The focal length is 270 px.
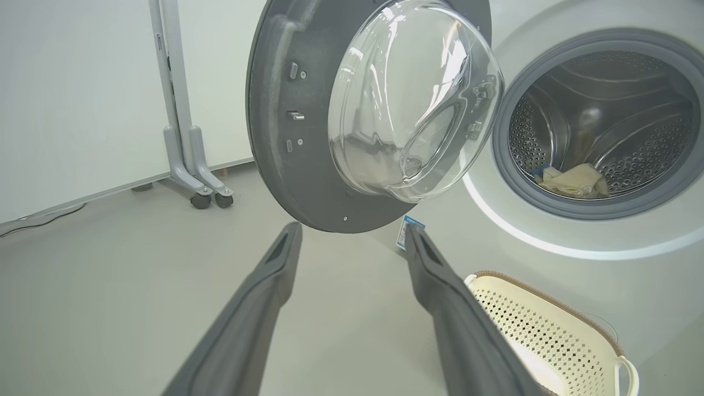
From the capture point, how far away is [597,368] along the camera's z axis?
1.539 feet

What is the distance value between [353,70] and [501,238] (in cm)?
51.0

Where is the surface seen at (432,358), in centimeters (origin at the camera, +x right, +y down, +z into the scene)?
(16.3, 34.1, 54.5)

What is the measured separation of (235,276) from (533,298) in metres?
0.677

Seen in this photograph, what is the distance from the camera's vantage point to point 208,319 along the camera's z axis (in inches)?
21.81

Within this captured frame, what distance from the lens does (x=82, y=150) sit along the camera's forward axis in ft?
2.264

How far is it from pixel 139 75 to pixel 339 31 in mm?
747

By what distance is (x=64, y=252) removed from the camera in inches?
25.17

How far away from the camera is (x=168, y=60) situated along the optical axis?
30.17 inches

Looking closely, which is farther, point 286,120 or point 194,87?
point 194,87

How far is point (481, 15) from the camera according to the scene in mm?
389

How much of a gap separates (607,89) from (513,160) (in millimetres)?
284

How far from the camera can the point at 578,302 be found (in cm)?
53.7

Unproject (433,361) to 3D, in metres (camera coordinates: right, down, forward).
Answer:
(0.163, 0.344, 0.541)

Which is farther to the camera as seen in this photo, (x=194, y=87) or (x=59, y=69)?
(x=194, y=87)

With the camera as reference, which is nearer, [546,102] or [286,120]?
[286,120]

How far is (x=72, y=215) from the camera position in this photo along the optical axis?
2.473 feet
